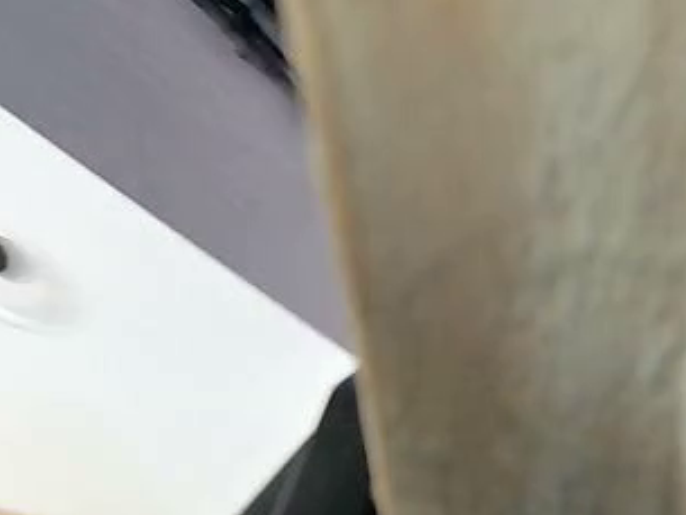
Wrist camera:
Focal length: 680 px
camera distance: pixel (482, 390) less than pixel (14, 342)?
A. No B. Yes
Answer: B
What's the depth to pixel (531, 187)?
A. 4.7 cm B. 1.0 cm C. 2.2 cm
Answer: A
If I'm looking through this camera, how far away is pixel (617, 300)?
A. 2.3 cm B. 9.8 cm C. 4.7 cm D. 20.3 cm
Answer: C
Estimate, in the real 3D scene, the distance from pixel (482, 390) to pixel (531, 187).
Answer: 1.6 cm.
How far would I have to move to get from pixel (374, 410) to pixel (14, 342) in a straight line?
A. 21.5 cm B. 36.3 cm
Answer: B
